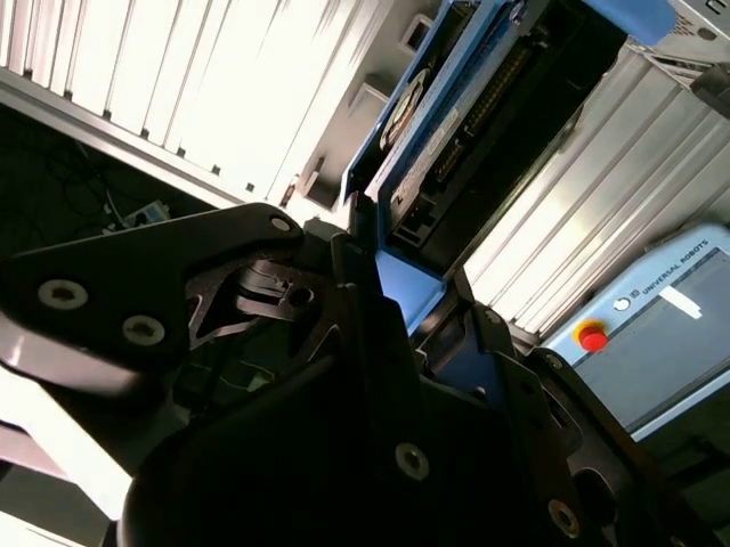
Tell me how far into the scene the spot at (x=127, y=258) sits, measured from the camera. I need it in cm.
Around 7.9 cm.
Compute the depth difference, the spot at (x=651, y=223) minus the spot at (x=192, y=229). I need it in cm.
Around 40.4 cm.
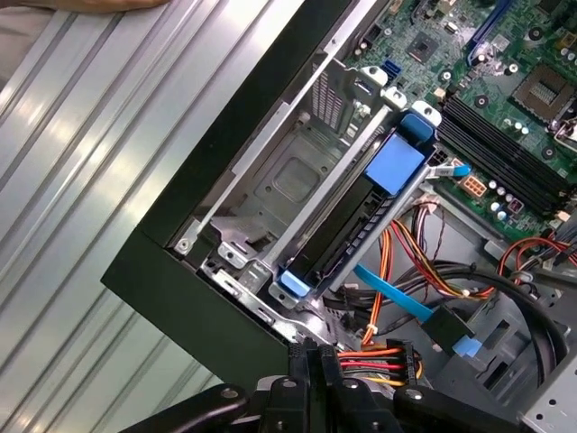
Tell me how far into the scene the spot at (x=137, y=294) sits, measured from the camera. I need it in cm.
Around 18.4 cm.
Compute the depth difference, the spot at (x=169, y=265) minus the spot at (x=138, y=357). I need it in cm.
Around -18.7 cm.
